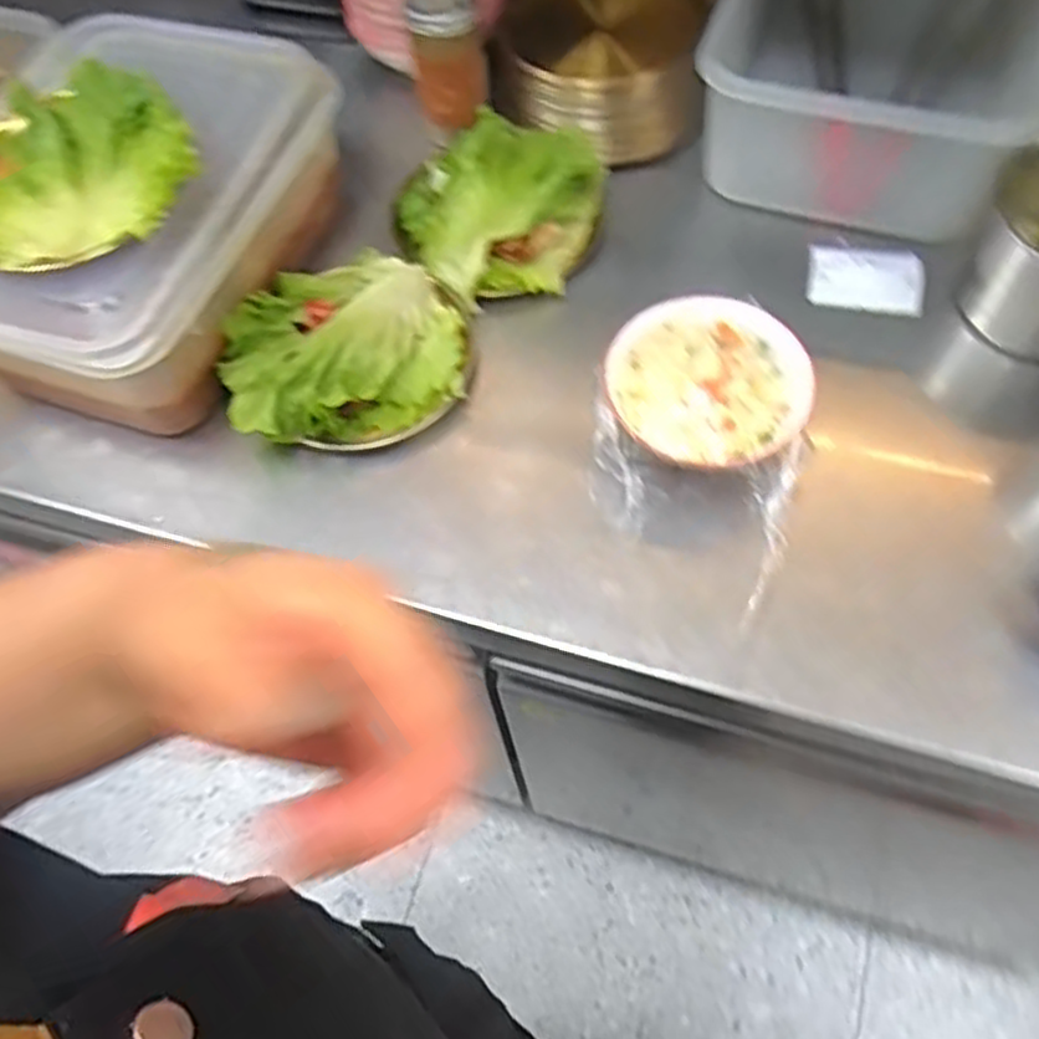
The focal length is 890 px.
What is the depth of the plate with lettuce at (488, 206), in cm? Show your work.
Edge pixels: (394, 206), (601, 206)
True size: about 15.8 cm
Apparent size = 601 - 394 = 207 px
Distance from the camera = focal length * true size / apparent size = 890 * 15.8 / 207 = 67.9 cm
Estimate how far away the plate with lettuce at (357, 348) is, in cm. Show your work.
Edge pixels: (221, 351), (469, 349)
True size: about 17.9 cm
Apparent size = sqrt((469 - 221)^2 + (351 - 349)^2) = 248 px
Distance from the camera = focal length * true size / apparent size = 890 * 17.9 / 248 = 64.2 cm
